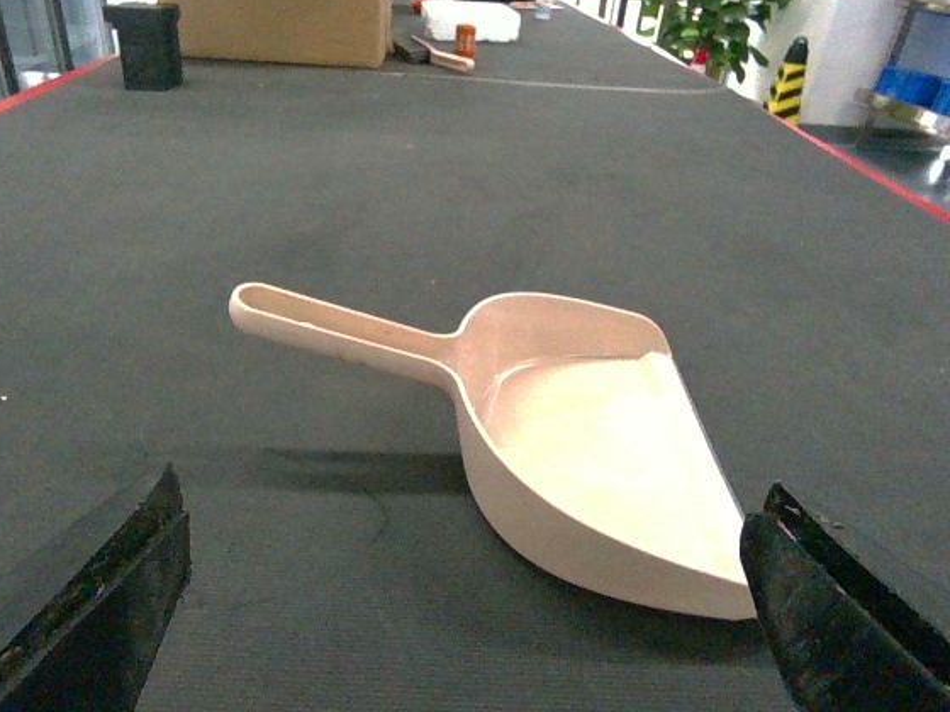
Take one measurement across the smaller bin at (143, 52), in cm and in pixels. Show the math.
Physical size ≈ 14.7 cm
Edge pixels: (141, 4), (145, 89)
Size in pixels = √((145 − 141)² + (89 − 4)²) = 85 px
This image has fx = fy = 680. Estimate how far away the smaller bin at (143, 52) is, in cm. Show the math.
Depth = focal length × physical size / size in pixels = 680 × 14.7 / 85 = 117.6 cm
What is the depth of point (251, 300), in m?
0.372
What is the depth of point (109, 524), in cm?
8.3
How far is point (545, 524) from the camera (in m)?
0.310
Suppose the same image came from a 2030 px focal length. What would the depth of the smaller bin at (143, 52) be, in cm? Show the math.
Depth = focal length × physical size / size in pixels = 2030 × 14.7 / 85 = 351.1 cm
